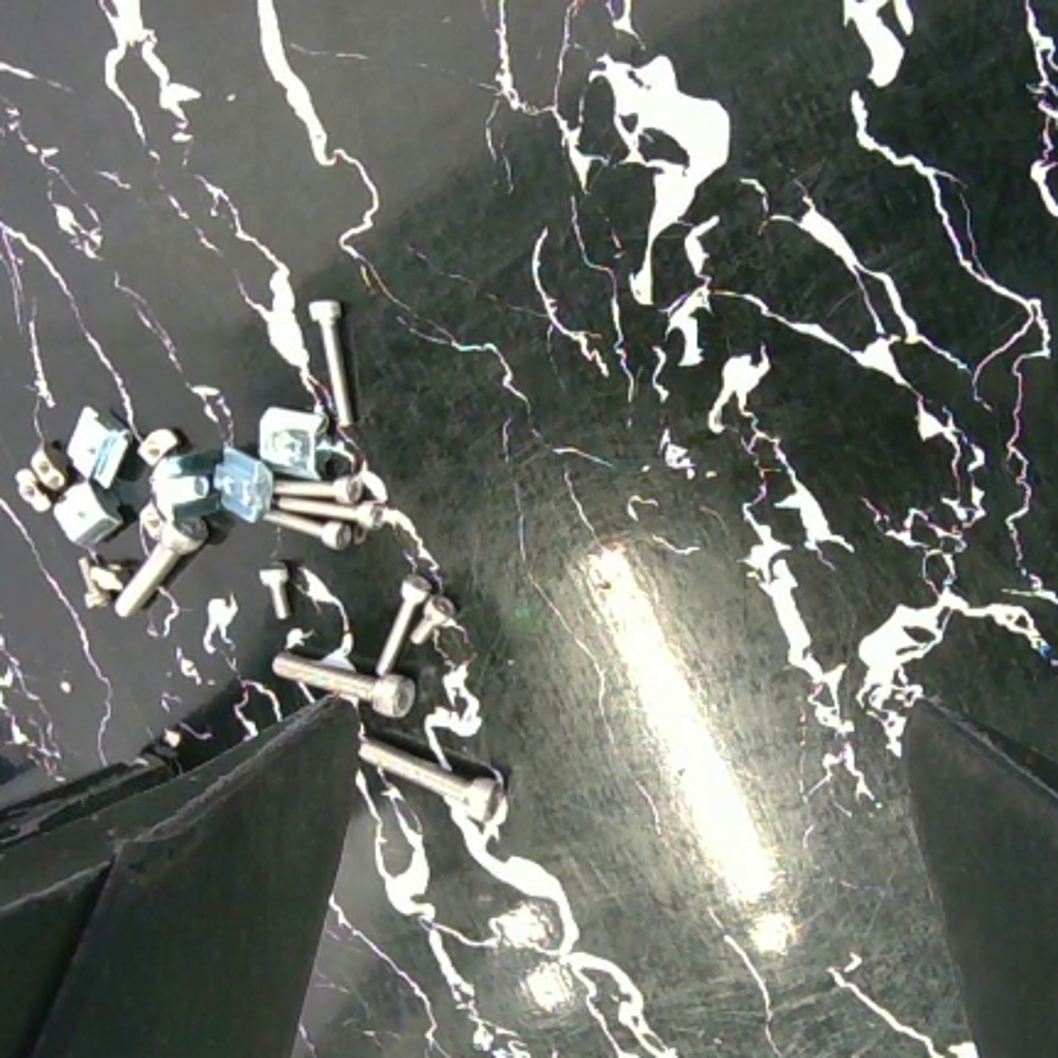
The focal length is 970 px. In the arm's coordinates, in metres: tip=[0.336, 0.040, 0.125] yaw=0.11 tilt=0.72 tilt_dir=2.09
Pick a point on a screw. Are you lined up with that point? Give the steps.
Screw: pixel (177, 541)
Going straight down, the gripper lands at: (775, 580)
Error right in the image ≈ -0.187 m
Error up in the image ≈ 0.005 m
Image right, in the arm's axes = (cos(yaw), sin(yaw)) = (cos(0.11), sin(0.11)) = (0.994, 0.110)
Image up, in the arm's axes = (-sin(yaw), cos(yaw)) = (-0.110, 0.994)
Move = error right × image right + error up × image up = -0.187 × (0.994, 0.110) + 0.005 × (-0.110, 0.994) = (-0.186, -0.016) m
Target = tip + move = (0.336, 0.040) + (-0.186, -0.016) = (0.150, 0.024) m
Length of the move = √((-0.186)² + (-0.016)²) = 0.187 m
Lined up (within 0.02 m)? 0.187 ≥ 0.02, so no
